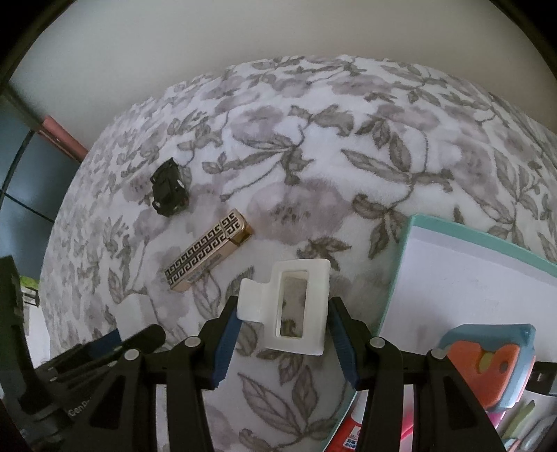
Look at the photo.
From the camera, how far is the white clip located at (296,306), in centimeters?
13.6 centimeters

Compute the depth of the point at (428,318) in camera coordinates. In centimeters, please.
10.6 centimeters

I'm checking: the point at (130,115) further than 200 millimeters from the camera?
Yes

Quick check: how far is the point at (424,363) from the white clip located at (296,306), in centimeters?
8.9 centimeters

